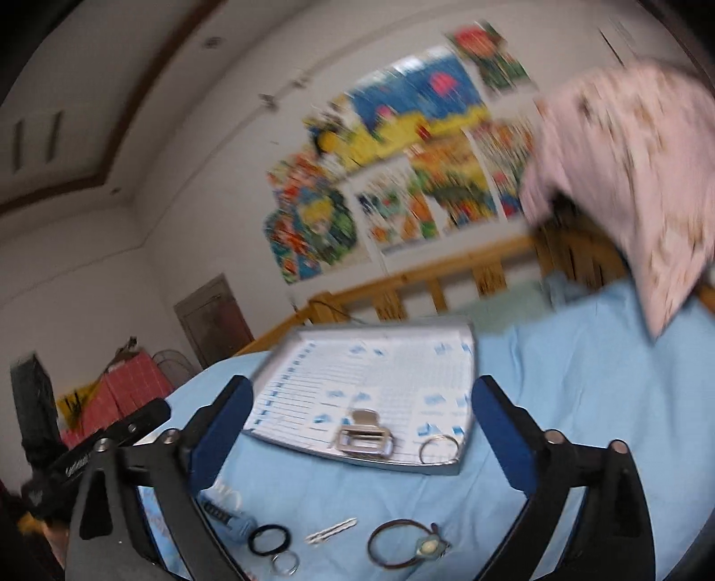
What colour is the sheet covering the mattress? The sheet is light blue.
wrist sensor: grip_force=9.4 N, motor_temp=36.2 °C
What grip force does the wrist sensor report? 9.4 N
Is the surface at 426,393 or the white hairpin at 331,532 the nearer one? the white hairpin at 331,532
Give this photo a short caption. Small accessories and a shallow tray on a bed
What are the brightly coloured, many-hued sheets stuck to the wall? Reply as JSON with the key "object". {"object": "paintings"}
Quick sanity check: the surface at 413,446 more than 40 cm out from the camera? no
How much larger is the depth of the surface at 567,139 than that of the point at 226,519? ~7.5 cm
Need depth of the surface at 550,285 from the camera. ~79.9 cm
